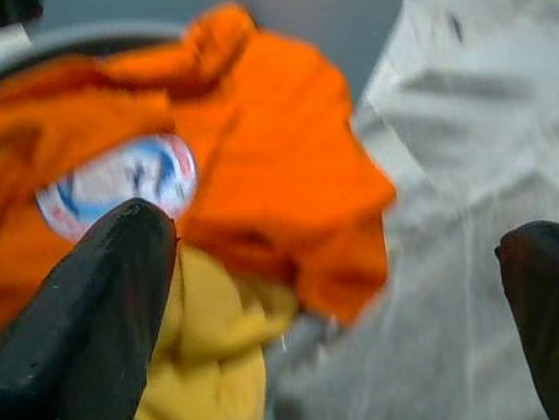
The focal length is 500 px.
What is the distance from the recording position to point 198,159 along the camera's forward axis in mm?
285

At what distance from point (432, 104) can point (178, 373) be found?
1.094 meters

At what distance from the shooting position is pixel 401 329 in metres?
0.911

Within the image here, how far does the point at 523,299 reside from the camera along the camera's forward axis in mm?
93

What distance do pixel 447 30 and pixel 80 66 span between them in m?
1.262

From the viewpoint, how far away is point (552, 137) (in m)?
1.189

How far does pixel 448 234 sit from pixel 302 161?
0.801m

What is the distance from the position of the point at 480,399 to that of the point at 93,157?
82.1 centimetres

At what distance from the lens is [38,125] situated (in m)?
0.269

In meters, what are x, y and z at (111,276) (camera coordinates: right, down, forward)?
(-0.024, 0.010, 0.072)

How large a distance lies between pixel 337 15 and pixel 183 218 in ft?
0.876

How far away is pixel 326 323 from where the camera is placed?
12.19 inches

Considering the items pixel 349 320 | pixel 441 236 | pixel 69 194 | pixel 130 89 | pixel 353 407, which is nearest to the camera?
pixel 69 194

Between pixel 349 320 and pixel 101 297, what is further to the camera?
pixel 349 320

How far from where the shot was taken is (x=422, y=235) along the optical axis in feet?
3.342

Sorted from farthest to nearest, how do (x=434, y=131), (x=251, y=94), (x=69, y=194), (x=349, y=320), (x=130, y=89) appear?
(x=434, y=131)
(x=251, y=94)
(x=130, y=89)
(x=349, y=320)
(x=69, y=194)

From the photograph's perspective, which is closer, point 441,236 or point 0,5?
point 0,5

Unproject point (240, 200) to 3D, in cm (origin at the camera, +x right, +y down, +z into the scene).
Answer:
(-2.2, -0.5, 27.9)

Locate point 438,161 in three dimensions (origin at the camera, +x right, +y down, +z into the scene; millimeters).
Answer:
(362, -110, 1120)

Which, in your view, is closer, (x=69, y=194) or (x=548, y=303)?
(x=548, y=303)

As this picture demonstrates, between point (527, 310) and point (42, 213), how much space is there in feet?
0.767

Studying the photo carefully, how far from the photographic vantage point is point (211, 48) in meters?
0.390

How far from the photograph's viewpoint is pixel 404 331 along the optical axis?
0.908m
